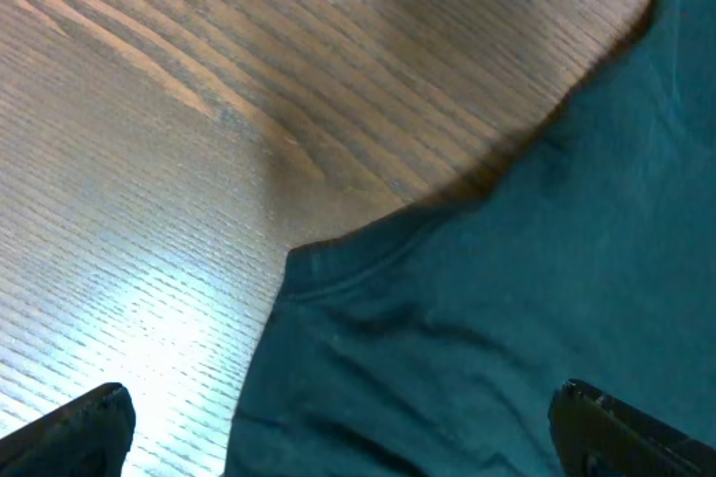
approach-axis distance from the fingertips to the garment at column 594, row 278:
15 cm.
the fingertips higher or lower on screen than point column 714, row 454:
Higher.
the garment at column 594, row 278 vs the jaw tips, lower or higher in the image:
Higher.
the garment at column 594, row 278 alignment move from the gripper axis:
Right by 14 cm, then down by 6 cm.
